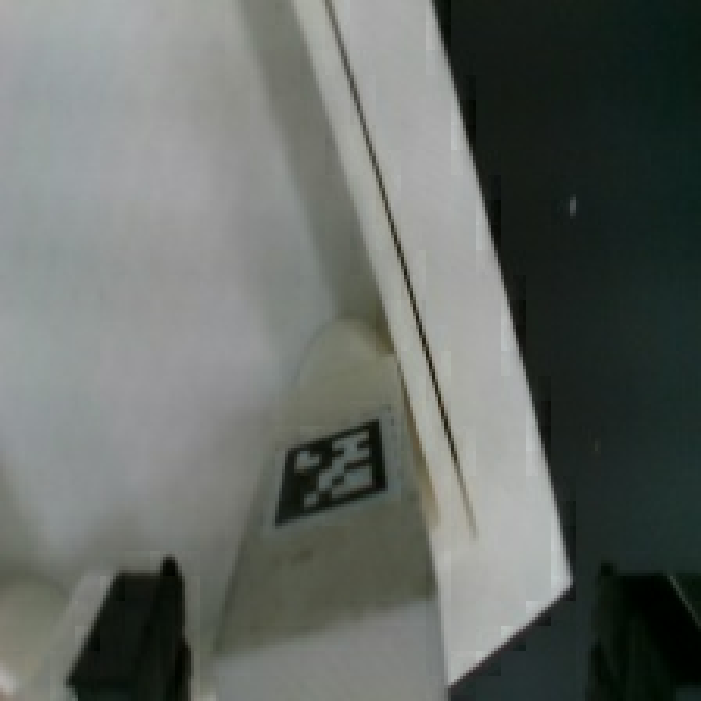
(1) I need to know: is the leg at pixel x=339, y=470 over 50 millimeters from the camera? Yes or no?
Solution: yes
(2) Determine the distance from the leg at pixel x=339, y=470 to the point at x=42, y=614. In mm, please.
Solution: about 118 millimeters
(3) Would the point at x=499, y=233 be more than 320 millimeters from the camera in this shot? Yes or no?
Solution: no
(4) What's the camera depth reading for the point at x=35, y=499, in mm?
Solution: about 155 millimeters
